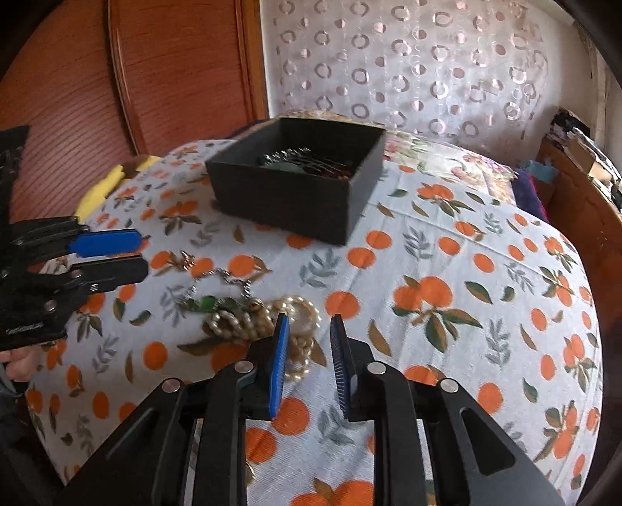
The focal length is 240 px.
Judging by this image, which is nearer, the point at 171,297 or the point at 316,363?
the point at 316,363

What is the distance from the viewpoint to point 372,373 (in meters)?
0.074

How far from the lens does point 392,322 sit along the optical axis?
138 millimetres

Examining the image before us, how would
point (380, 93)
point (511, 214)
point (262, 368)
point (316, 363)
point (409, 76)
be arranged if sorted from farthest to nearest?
point (380, 93), point (409, 76), point (511, 214), point (316, 363), point (262, 368)

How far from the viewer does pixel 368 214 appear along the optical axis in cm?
20.6

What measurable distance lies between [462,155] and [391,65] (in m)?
1.078

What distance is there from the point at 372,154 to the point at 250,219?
4.60 inches

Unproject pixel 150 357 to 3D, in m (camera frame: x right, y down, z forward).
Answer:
(-0.107, 0.063, 0.126)

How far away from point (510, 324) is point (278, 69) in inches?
95.19

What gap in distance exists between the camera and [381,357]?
124mm

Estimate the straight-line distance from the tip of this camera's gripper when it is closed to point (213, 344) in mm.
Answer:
62

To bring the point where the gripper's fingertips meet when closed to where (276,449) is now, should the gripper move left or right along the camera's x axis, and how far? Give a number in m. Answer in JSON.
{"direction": "left", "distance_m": 0.018}

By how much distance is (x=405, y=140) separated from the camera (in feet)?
3.314

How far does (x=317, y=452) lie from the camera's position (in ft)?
0.301

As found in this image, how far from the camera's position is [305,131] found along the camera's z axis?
0.245 m

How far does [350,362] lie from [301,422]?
0.053 meters

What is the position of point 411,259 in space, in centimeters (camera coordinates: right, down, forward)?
(7.7, -0.2, 17.0)

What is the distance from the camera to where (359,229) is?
0.193 m

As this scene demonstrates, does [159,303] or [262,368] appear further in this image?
[159,303]

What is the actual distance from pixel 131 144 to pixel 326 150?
2.849ft

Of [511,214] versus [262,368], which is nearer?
[262,368]

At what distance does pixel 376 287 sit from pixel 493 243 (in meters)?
0.134

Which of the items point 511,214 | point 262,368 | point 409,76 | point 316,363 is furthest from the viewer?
point 409,76

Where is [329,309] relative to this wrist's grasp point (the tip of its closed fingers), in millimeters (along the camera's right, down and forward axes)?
(11, -7, 18)

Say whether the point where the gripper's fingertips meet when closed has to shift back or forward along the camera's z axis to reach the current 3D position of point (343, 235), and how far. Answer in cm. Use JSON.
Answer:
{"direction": "forward", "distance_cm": 4.2}

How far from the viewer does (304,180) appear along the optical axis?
14.8 centimetres

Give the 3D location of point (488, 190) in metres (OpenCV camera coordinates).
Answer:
(0.725, -0.293, 0.739)
